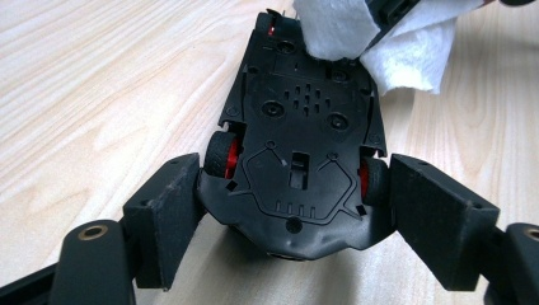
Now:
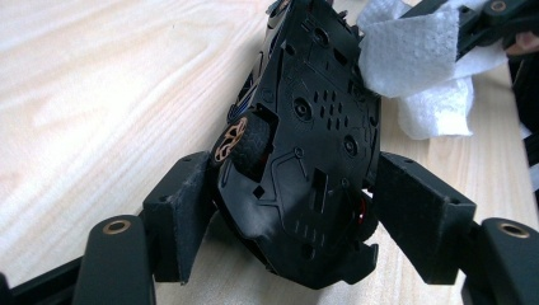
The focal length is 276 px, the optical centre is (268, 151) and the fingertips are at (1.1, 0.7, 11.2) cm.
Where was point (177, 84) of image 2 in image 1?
[203, 97]
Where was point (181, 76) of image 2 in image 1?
[205, 89]
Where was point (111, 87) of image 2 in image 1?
[149, 108]
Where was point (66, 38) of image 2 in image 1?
[110, 75]
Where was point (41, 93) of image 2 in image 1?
[96, 122]
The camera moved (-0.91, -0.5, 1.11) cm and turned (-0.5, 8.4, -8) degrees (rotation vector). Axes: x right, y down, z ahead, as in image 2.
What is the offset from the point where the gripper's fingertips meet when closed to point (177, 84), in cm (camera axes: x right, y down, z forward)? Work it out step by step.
In image 1: (203, 97)
Lens distortion: small
Corrected for the turn = (203, 97) rotated by (0.5, -8.4, 8) degrees = (167, 80)
Parallax in x = 167 - 177 = -10 px
Pixels from centre = 167 - 268 = -101 px
Depth = (focal length · move right - pixels from centre · move ahead) / parallax = (276 · (-0.91) - (-101) · 1.11) / (-10) = (-251.16 - (-112.11)) / (-10) = -139.05 / (-10) = 13.9 cm
Right of the camera = (x - centre x) · depth / focal length = (177 - 268) · 13.9 / 276 = -4.6 cm
Down from the camera = (y - centre y) · depth / focal length = (84 - 151) · 13.9 / 276 = -3.4 cm
Offset = (right, down, depth) - fingertips = (-4.6, -3.4, 13.9) - (1.1, 0.7, 11.2) = (-5.7, -4.1, 2.7) cm
Between the fingers? no
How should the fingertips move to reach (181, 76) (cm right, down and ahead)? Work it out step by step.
In image 1: (205, 89)
Lens distortion: small, but the parallax is too slight for a reliable depth
Depth ≈ 14.6 cm
Right of the camera = (x - centre x) · depth / focal length = (181 - 268) · 14.6 / 276 = -4.6 cm
Down from the camera = (y - centre y) · depth / focal length = (76 - 151) · 14.6 / 276 = -4.0 cm
Offset = (right, down, depth) - fingertips = (-4.6, -4.0, 14.6) - (1.1, 0.7, 11.2) = (-5.7, -4.7, 3.4) cm
Between the fingers? no
